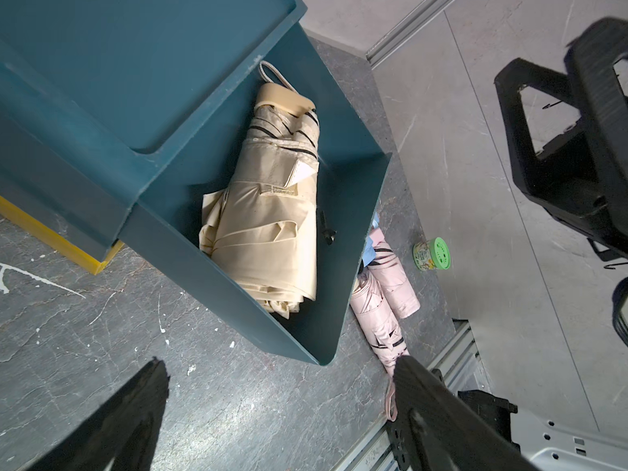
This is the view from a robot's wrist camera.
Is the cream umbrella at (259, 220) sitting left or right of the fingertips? Easy: left.
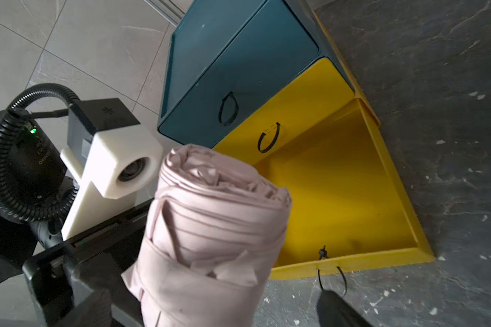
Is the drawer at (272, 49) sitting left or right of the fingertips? Easy: right.
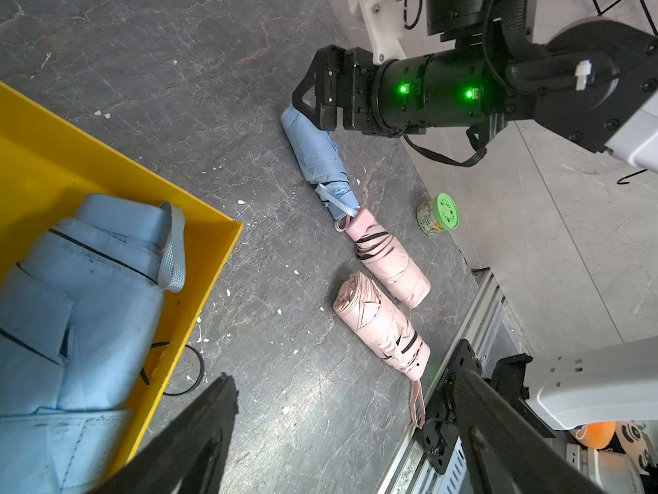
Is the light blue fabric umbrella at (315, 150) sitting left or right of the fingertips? Easy: left.
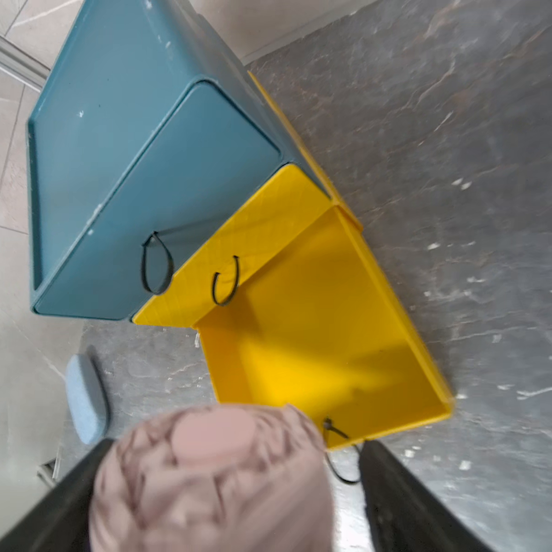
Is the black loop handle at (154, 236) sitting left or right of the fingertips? Easy: left.
